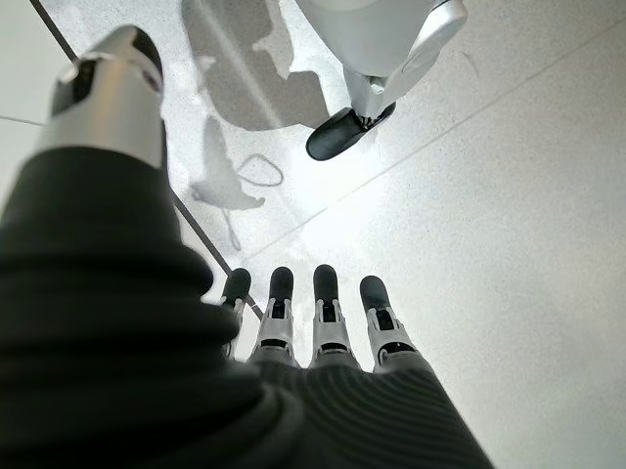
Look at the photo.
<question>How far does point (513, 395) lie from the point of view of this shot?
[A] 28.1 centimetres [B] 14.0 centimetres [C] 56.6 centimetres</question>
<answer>[C] 56.6 centimetres</answer>
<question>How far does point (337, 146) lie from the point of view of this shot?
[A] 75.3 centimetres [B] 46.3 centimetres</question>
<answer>[B] 46.3 centimetres</answer>
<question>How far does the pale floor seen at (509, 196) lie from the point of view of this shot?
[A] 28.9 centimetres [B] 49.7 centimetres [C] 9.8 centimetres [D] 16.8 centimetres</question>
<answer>[B] 49.7 centimetres</answer>
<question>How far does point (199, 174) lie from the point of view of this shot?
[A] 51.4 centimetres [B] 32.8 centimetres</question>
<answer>[A] 51.4 centimetres</answer>
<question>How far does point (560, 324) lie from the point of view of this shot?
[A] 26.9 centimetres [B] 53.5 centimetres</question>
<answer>[B] 53.5 centimetres</answer>
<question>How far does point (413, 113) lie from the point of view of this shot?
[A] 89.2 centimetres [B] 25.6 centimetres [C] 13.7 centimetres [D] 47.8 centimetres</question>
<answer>[D] 47.8 centimetres</answer>
